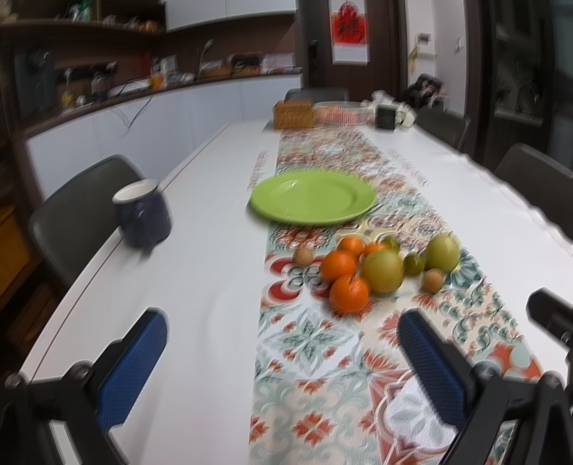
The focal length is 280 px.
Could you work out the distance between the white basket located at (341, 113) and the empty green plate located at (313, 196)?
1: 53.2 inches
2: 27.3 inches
2
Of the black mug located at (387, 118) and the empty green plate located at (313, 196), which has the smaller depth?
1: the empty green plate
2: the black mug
1
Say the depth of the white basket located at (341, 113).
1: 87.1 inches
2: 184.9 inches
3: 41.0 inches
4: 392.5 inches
3
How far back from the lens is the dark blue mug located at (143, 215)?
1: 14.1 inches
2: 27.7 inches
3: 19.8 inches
1
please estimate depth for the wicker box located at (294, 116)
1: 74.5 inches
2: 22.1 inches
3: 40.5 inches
3
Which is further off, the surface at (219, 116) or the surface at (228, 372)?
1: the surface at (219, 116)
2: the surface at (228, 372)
1
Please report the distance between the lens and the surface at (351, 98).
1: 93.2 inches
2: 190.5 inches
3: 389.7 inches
1
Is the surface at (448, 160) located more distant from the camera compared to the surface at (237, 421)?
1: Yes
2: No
1
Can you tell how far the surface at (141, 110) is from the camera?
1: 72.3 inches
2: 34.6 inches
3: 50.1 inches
3
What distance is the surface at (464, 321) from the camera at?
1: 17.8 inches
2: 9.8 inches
2
